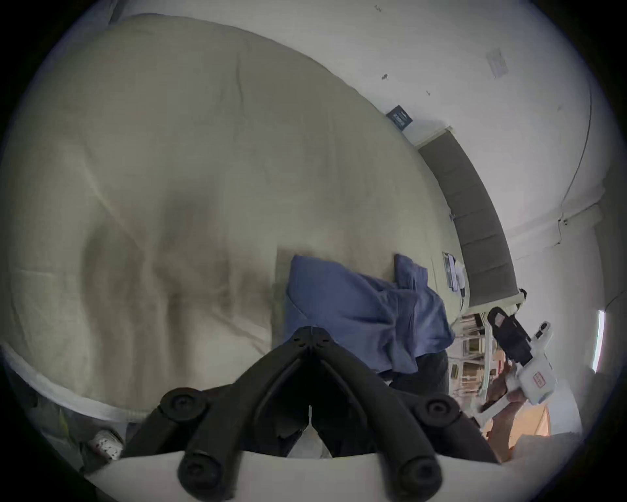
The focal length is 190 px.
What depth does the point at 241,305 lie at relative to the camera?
14.9 centimetres

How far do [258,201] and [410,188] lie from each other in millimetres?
557

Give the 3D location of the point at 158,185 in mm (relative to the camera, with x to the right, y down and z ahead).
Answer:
(-143, -61, 123)

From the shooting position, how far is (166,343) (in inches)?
3.96

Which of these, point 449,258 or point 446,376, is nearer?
point 446,376

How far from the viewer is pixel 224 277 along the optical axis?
146 mm

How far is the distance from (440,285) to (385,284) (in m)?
0.364

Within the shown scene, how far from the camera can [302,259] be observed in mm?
193

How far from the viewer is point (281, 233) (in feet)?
0.636

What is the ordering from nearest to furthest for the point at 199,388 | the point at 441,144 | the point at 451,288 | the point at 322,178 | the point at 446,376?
the point at 199,388
the point at 322,178
the point at 446,376
the point at 451,288
the point at 441,144

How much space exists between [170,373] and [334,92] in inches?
29.48

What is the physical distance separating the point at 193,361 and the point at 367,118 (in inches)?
31.20

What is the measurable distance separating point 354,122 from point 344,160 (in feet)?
0.779

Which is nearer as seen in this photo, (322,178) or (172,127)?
(172,127)

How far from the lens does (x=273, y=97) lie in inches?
10.12

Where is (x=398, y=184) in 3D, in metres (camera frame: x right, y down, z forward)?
(0.245, -0.195, 0.479)

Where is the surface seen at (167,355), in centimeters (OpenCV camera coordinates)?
(-11.2, 7.9, 9.7)

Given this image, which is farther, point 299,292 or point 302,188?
point 302,188

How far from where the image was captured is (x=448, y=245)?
2.255ft

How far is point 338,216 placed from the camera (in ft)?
0.854

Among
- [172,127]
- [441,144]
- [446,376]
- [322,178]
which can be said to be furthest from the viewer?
[441,144]

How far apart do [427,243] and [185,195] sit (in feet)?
1.933

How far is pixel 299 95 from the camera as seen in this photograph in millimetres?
315
